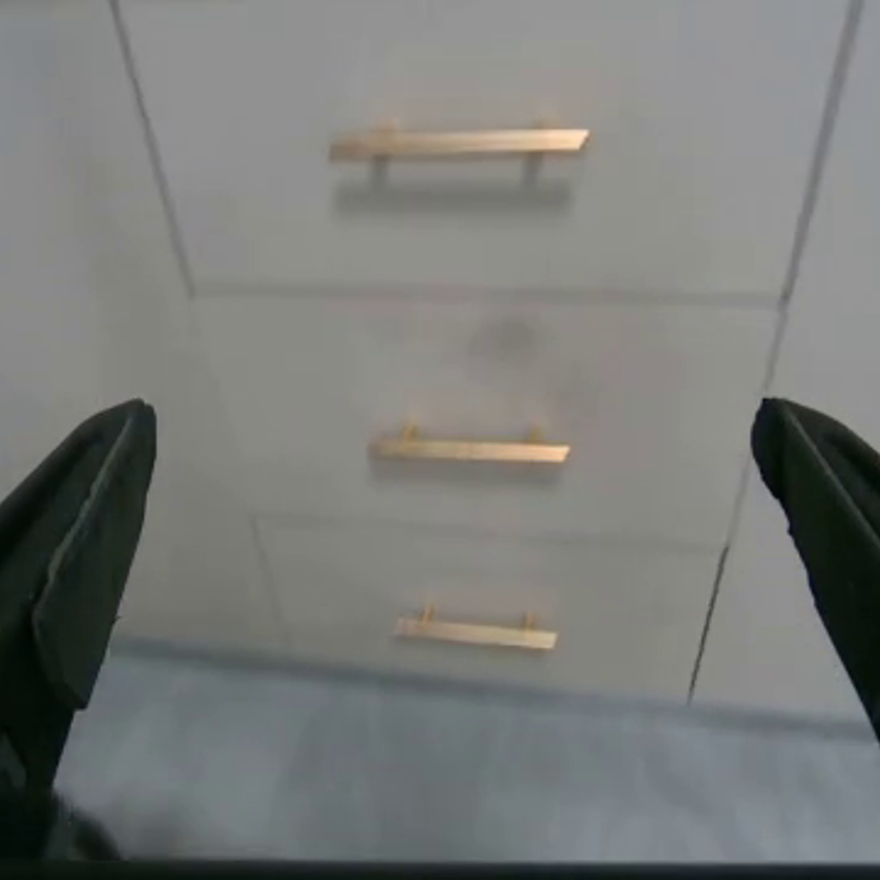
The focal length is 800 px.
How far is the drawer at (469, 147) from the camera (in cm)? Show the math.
Physical size ~ 40.4 cm
Edge pixels: (160, 147), (812, 147)
Size in the image = 812 - 160 = 652 px
Distance from the camera = focal length * physical size / size in the image = 800 * 40.4 / 652 = 49.6 cm
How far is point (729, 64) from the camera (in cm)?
44.3
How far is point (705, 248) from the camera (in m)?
0.52
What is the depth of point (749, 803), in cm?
79.6
